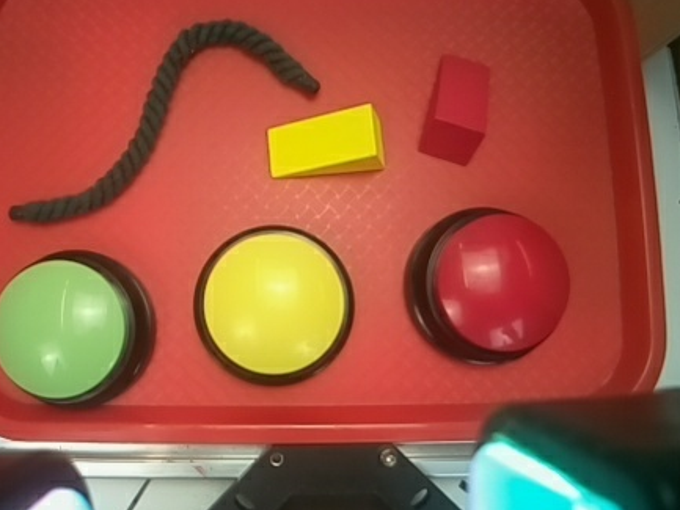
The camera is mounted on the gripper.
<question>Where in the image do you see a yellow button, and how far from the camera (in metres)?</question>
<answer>(x=275, y=302), 0.260 m</answer>
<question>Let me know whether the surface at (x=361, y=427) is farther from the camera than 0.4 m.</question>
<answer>No</answer>
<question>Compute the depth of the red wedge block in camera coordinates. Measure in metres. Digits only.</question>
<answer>0.307</answer>
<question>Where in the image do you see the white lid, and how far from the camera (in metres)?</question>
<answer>Not visible</answer>
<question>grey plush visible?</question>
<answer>No</answer>
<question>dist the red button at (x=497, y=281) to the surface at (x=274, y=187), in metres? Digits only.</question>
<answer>0.136</answer>
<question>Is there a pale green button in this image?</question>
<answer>Yes</answer>
